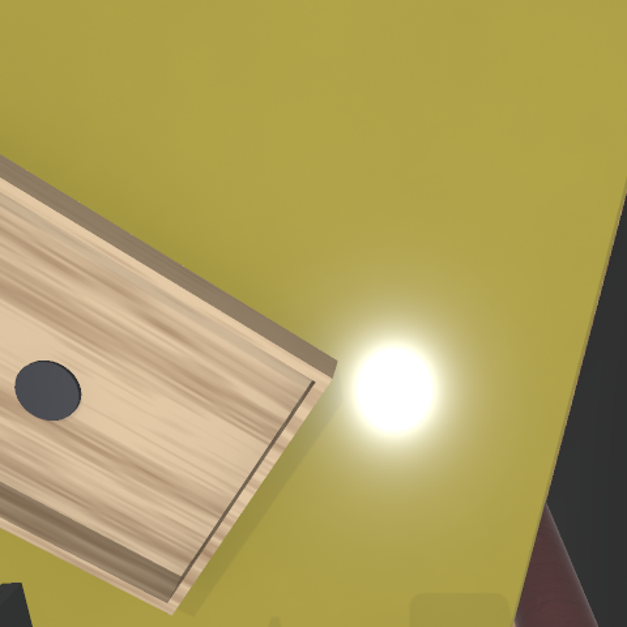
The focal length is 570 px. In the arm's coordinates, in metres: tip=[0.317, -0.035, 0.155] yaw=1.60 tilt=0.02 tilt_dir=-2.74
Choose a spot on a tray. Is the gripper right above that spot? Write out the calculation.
Tray: pixel (140, 391)
Spot straight below the gripper: (374, 346)
Error right in the picture: about -0.095 m
Error up in the picture: about -0.016 m
Picture right, in the arm's axes = (cos(yaw), sin(yaw)) = (cos(1.60), sin(1.60)) = (-0.029, 1.000)
Picture up, in the arm's axes = (-sin(yaw), cos(yaw)) = (-1.000, -0.029)
Move = error right * picture right + error up * picture up = -0.095 * (-0.029, 1.000) + (-0.016) * (-1.000, -0.029) = (0.019, -0.095) m
Goal = tip + move = (0.317, -0.035) + (0.019, -0.095) = (0.336, -0.130) m
Distance to move = sqrt(0.019^2 + (-0.095)^2) = 0.097 m
Lined up (within 0.02 m)? 0.097 >= 0.02, so no
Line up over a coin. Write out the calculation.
Coin: pixel (47, 389)
Spot straight below the gripper: (374, 346)
Error right in the picture: about -0.129 m
Error up in the picture: about -0.015 m
Picture right, in the arm's axes = (cos(yaw), sin(yaw)) = (cos(1.60), sin(1.60)) = (-0.029, 1.000)
Picture up, in the arm's axes = (-sin(yaw), cos(yaw)) = (-1.000, -0.029)
Move = error right * picture right + error up * picture up = -0.129 * (-0.029, 1.000) + (-0.015) * (-1.000, -0.029) = (0.019, -0.129) m
Goal = tip + move = (0.317, -0.035) + (0.019, -0.129) = (0.336, -0.164) m
Distance to move = sqrt(0.019^2 + (-0.129)^2) = 0.130 m
Lined up already (within 0.02 m)? 0.130 >= 0.02, so no
